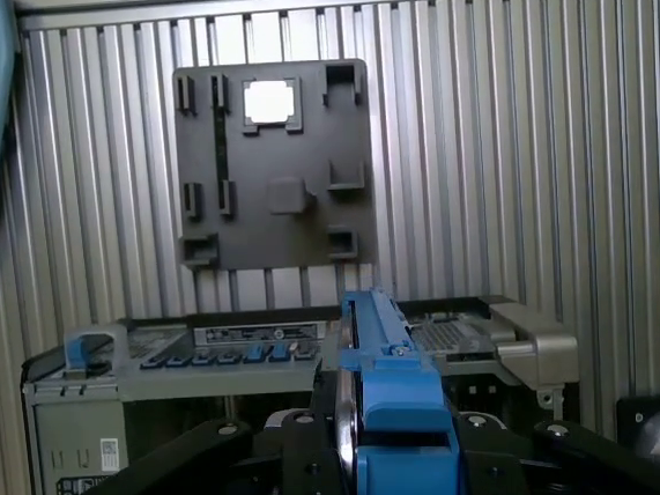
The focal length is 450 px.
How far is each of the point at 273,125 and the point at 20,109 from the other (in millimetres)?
280

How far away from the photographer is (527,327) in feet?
1.146

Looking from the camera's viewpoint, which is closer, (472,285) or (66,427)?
(66,427)

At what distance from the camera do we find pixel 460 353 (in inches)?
13.54

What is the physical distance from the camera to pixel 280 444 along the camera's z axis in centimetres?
9.9

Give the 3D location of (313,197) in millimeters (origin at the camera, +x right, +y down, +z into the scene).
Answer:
(-17, -52, 473)

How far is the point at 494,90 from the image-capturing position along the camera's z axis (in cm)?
48.3

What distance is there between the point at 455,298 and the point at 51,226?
0.450m

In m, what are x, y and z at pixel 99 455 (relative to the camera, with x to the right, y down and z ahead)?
(-0.174, 0.157, 0.344)

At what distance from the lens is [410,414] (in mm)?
94

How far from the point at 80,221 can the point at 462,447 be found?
515mm

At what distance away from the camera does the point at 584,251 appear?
488 millimetres

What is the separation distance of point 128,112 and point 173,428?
332 millimetres

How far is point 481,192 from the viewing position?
48.8 cm

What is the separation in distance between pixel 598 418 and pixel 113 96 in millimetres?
649

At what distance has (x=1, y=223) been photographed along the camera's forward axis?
506mm

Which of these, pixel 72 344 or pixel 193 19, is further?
pixel 193 19

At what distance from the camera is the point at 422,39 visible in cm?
48.2

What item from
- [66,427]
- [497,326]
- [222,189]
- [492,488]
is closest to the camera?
[492,488]

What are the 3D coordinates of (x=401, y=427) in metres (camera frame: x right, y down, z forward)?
(0.015, 0.038, 0.095)

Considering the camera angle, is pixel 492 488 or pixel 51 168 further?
pixel 51 168

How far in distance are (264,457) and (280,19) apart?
19.18 inches

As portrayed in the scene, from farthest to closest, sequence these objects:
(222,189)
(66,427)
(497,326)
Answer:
(222,189), (497,326), (66,427)
